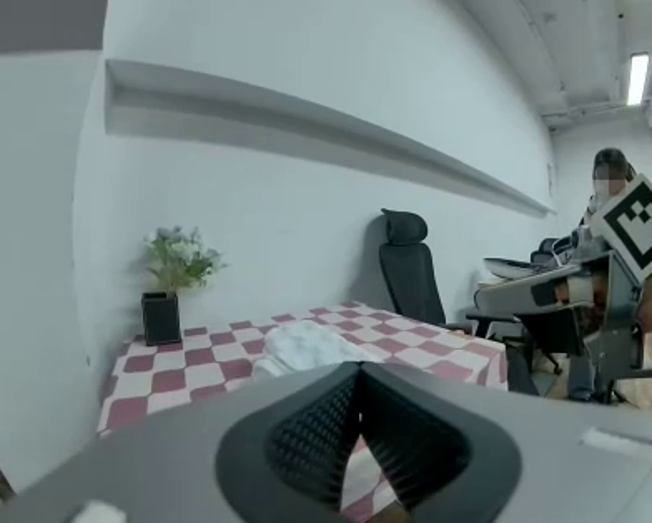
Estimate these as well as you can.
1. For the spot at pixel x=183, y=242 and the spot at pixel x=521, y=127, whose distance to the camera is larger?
The spot at pixel x=521, y=127
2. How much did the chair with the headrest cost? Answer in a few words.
Can't tell from the photo.
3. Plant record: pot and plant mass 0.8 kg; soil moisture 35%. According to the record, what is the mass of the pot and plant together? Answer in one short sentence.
The pot and plant together have a mass of 0.8 kg.
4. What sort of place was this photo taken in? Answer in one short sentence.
It is an indoor room with plain white walls and office-style chairs.
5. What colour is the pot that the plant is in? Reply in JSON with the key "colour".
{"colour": "black"}
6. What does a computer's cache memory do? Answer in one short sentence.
It keeps often-used data close to the processor so it can be reached quickly.
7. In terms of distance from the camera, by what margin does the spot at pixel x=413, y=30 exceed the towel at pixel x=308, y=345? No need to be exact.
589 mm
